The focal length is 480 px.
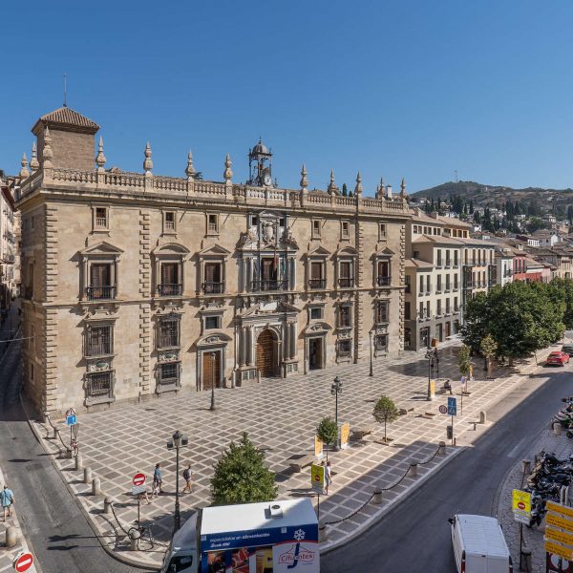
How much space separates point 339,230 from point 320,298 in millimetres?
7043

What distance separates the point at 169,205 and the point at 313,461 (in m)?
21.8

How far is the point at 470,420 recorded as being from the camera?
32.0m

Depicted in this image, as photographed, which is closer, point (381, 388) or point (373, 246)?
point (381, 388)

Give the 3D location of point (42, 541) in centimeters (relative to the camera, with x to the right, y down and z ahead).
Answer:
(-925, 968, 1802)

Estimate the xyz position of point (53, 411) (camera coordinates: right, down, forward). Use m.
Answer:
(-15.48, 8.26, 31.52)

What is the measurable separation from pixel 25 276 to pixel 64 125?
12.1 metres

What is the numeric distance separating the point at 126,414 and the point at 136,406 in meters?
1.94

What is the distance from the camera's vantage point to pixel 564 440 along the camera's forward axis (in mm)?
28641

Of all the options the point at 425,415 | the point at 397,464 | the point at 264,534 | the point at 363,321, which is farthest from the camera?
the point at 363,321

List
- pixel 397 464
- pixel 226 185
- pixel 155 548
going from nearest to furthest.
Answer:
pixel 155 548 < pixel 397 464 < pixel 226 185

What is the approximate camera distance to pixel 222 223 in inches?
1543

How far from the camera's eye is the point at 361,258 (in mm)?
48500

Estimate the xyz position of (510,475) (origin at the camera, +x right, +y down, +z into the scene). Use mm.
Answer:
(11211, 9442, 23797)

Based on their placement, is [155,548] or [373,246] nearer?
[155,548]

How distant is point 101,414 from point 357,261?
27.7 metres

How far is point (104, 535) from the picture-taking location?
1845 centimetres

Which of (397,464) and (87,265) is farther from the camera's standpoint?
(87,265)

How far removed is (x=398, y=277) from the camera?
52.0 m

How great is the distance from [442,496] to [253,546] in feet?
37.9

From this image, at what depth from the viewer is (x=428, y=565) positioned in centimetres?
1666

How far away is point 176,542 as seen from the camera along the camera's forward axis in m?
15.2

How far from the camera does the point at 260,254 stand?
136ft
